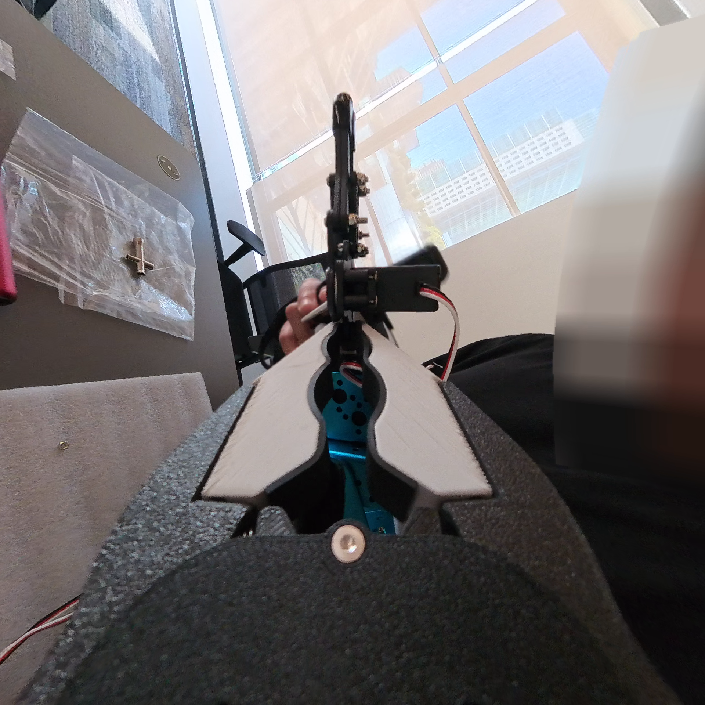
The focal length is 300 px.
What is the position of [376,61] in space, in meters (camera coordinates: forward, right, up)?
(2.012, 0.166, 1.979)

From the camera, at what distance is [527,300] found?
1.36 m

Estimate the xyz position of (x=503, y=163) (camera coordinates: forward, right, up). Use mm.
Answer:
(1611, 821, 1031)

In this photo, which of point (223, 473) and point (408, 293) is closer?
point (223, 473)

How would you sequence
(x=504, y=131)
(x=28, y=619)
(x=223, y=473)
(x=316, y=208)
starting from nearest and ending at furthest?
(x=223, y=473), (x=28, y=619), (x=504, y=131), (x=316, y=208)

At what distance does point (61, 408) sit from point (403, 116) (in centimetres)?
234.5

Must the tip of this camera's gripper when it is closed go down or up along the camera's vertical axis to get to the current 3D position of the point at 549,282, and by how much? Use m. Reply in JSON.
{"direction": "up", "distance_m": 0.298}

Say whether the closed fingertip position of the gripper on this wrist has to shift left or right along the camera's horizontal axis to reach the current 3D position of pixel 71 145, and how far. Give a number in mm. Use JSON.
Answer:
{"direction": "left", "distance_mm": 289}

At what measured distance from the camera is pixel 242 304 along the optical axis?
5.142 feet

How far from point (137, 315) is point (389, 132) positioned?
217.9cm

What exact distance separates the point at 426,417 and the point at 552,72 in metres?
2.34

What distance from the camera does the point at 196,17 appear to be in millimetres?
2740

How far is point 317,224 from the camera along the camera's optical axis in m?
2.03

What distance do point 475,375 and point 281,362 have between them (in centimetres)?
30.8

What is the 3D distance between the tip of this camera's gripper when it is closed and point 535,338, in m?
0.30

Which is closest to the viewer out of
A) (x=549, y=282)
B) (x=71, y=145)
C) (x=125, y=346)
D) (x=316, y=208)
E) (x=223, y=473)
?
(x=223, y=473)

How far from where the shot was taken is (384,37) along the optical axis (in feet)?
6.58

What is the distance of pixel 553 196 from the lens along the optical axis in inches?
58.56

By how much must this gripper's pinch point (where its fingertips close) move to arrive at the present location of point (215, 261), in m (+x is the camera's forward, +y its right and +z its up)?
(0.301, -0.210, 0.125)

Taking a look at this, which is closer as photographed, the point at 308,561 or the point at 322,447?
the point at 308,561

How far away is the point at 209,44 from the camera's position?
2.65 meters

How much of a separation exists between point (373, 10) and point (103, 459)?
10.155 ft

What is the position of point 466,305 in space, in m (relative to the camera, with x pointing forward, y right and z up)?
(1.470, 0.567, 0.235)

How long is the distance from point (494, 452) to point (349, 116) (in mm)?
143

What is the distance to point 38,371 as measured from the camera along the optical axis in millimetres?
217

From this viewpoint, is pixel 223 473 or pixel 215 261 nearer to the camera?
pixel 223 473

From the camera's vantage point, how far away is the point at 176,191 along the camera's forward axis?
429 mm
